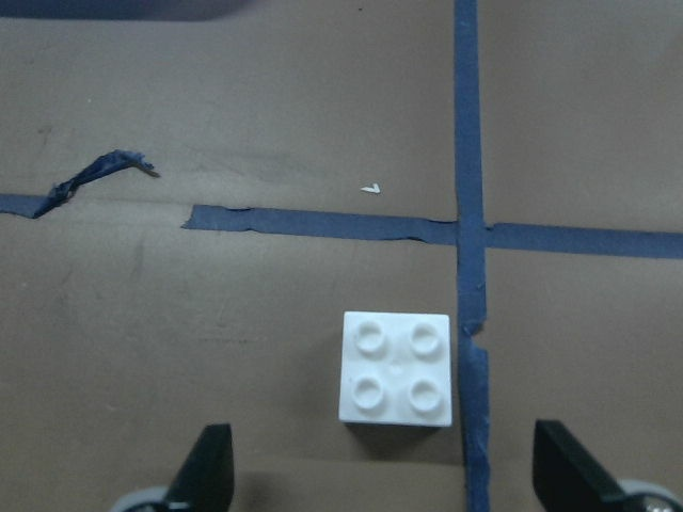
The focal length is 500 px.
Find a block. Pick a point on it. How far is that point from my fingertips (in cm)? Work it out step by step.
Where the fingertips would meet: at (380, 434), depth ≈ 16.0 cm
Block: at (395, 352), depth ≈ 14.5 cm
Forward = object depth - fingertip depth = 14.5 - 16.0 = -1.5 cm
Right of the fingertips ≈ 0.3 cm
Down from the fingertips ≈ -2.9 cm
Straight-line distance = √(forward² + right² + down²) = √((-1.5)² + 0.3² + (-2.9)²) = 3.3 cm
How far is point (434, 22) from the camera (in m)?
0.216
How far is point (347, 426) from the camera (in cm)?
15.7
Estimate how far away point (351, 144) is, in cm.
19.5
